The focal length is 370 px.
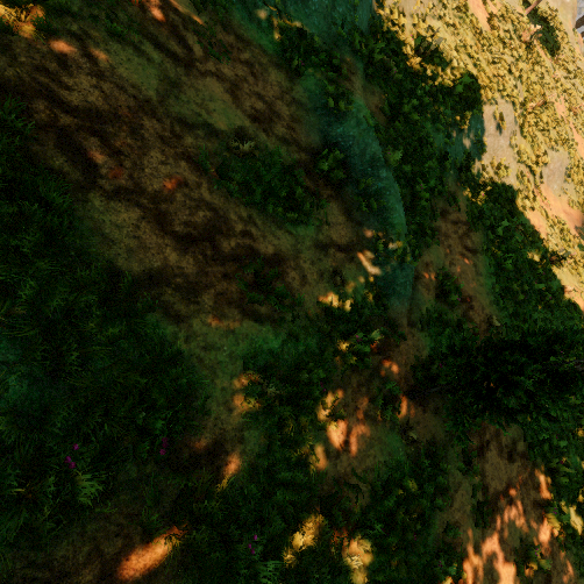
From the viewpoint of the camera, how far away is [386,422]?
22.2 ft

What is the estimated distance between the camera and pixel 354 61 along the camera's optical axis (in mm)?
9168

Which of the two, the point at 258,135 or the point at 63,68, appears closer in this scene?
the point at 63,68

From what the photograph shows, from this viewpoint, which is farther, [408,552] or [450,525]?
[450,525]

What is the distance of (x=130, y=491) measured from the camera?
3650 millimetres

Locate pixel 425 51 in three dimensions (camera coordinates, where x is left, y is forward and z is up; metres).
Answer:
(-4.26, 11.84, 7.64)

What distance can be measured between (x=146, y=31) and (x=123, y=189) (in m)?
2.75

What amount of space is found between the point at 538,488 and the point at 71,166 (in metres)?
11.8

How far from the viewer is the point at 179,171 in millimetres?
5297

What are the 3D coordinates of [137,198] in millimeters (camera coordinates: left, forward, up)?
(1896, 4731, 1153)

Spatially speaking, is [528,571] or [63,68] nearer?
[63,68]

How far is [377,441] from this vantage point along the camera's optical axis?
6.45m

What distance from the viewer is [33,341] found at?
3.29 m

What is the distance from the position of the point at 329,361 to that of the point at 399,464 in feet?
7.89

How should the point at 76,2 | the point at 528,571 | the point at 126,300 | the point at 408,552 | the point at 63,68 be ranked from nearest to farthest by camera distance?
1. the point at 126,300
2. the point at 63,68
3. the point at 76,2
4. the point at 408,552
5. the point at 528,571

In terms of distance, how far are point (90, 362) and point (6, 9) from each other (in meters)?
4.02

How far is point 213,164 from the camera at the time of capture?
5790 millimetres

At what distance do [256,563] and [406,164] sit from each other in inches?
364

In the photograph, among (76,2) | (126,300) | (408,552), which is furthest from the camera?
(408,552)

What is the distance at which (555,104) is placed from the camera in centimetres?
1778

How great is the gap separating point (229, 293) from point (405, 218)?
5600mm

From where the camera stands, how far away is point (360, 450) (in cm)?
610

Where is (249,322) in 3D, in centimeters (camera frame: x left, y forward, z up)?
(59, 529, -44)
